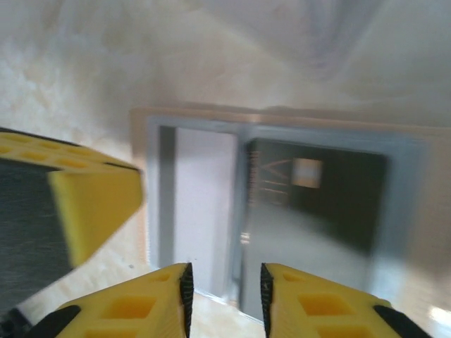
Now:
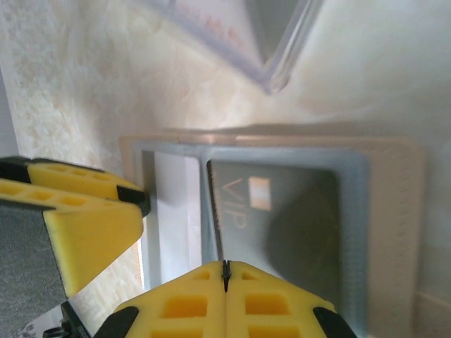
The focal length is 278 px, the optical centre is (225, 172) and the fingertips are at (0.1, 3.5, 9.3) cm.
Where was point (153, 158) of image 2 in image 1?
[175, 133]
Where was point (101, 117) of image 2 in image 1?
[99, 92]
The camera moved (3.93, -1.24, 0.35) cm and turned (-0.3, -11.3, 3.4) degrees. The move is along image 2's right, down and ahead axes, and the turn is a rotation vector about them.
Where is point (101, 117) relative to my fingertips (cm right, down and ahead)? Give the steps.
In image 1: (99, 92)
Lens distortion: small
With the camera's turn undone = (99, 92) rotated by (0.3, 11.3, -3.4) degrees = (156, 101)
Shift in x = 156 - 101 = 55 px
Pixels from centre = 156 - 225 = -69 px
Depth = (focal length · move right - pixels from centre · move ahead) / shift = (278 · 3.93 - (-69) · 0.35) / 55 = (1092.54 - (-24.15)) / 55 = 1116.69 / 55 = 20.3 cm
Right of the camera = (x - centre x) · depth / focal length = (101 - 225) · 20.3 / 278 = -9.1 cm
Down from the camera = (y - centre y) · depth / focal length = (117 - 172) · 20.3 / 278 = -4.0 cm
Offset = (right, down, depth) - fingertips = (-9.1, -4.0, 20.3) - (0.1, 3.5, 9.3) = (-9.2, -7.5, 11.0) cm
Would closing now pinch that exact spot? no
